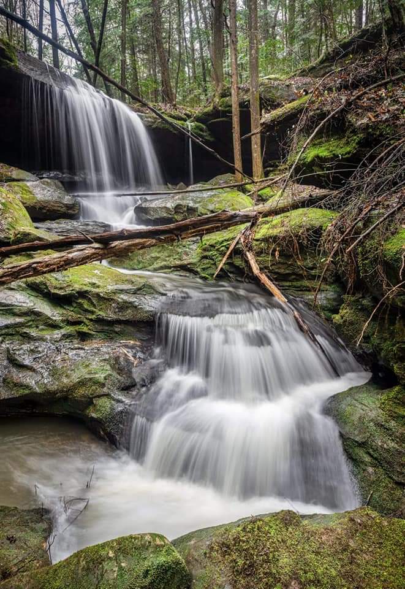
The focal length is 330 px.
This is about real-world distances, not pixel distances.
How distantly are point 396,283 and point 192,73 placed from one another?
28853mm

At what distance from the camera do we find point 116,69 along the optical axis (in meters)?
23.9

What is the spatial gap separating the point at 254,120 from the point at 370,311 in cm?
846

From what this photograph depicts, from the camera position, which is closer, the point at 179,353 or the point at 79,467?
the point at 79,467

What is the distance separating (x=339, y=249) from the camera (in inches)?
163

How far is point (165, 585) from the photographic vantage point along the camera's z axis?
1602 millimetres

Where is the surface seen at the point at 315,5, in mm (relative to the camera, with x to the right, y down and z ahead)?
(4556, -11611, 13070)

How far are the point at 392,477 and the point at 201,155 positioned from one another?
47.3 feet

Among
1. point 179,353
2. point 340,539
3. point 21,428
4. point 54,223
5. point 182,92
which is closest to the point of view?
point 340,539

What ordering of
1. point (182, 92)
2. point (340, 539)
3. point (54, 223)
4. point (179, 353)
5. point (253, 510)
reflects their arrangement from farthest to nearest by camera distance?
point (182, 92)
point (54, 223)
point (179, 353)
point (253, 510)
point (340, 539)

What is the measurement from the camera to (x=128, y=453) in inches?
149

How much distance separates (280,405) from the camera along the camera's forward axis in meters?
4.13

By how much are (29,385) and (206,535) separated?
2.94m

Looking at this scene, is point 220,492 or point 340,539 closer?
point 340,539

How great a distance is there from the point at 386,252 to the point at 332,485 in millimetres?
2371

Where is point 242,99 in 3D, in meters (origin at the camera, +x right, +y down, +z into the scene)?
(1.52, -7.33, 12.22)

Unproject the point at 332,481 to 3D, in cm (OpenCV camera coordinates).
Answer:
(126, 181, 315)

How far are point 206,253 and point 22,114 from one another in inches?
362

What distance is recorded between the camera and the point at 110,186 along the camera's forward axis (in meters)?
13.0

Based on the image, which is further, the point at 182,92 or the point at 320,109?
the point at 182,92

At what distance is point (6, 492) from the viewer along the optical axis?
122 inches

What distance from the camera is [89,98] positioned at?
12617 mm

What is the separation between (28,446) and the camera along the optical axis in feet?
12.3
